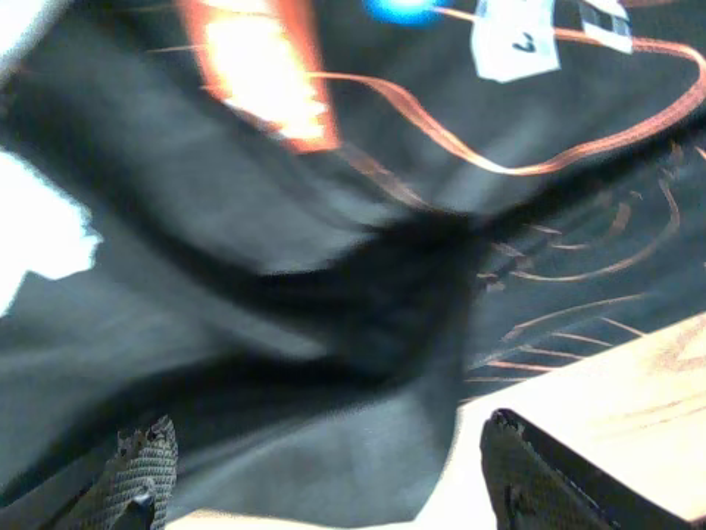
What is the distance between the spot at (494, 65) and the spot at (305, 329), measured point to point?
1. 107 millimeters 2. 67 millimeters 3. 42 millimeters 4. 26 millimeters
1.
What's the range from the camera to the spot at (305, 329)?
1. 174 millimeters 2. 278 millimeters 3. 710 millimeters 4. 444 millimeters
1.
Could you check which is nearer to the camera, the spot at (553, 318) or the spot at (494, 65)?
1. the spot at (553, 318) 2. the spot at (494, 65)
2.
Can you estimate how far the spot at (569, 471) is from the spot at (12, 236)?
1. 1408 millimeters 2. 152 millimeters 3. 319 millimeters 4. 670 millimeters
2.
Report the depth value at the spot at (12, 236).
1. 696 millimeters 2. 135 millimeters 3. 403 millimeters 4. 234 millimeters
2.
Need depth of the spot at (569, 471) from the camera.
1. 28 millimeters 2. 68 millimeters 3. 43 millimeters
2.
